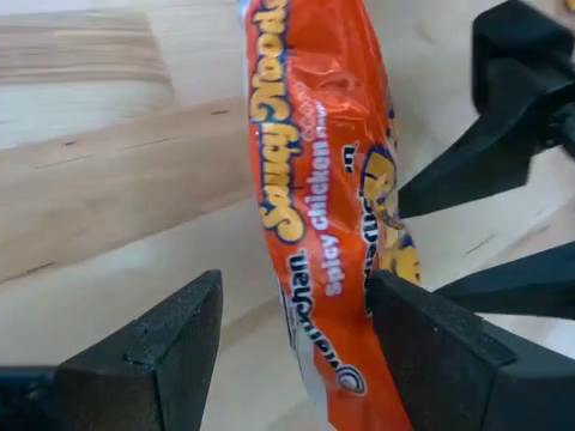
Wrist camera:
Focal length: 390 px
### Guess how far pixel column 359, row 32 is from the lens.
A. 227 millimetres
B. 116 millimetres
B. 116 millimetres

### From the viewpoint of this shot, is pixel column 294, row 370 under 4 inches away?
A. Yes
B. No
B. No

